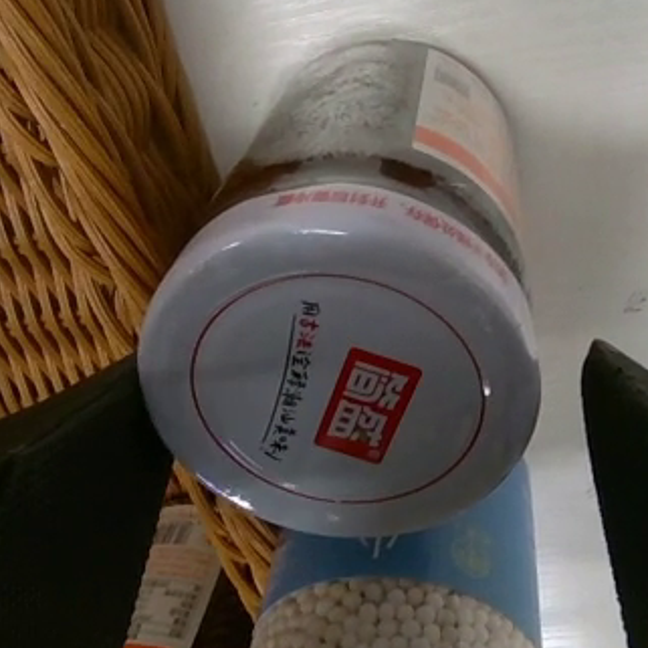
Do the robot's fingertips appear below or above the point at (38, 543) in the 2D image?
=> above
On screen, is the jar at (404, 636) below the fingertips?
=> yes
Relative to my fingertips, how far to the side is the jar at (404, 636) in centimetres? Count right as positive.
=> +0.5
